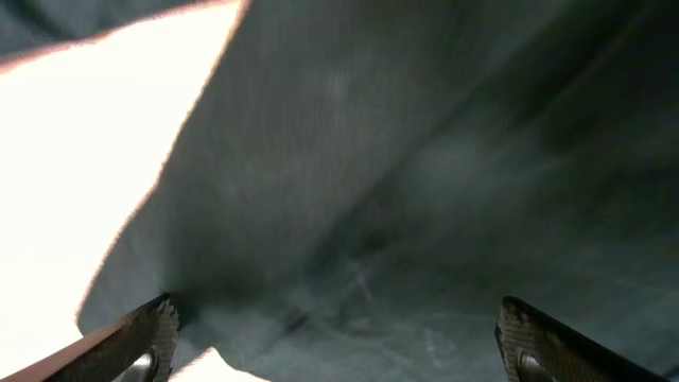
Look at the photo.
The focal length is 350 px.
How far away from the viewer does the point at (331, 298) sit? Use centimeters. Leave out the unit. 13.8
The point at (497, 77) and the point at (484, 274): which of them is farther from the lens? point at (484, 274)
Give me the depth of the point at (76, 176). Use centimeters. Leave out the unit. 11.4
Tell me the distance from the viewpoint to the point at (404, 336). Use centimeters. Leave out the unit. 14.8
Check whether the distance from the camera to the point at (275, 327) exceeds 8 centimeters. Yep
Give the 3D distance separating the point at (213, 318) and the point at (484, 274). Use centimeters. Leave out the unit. 11.1
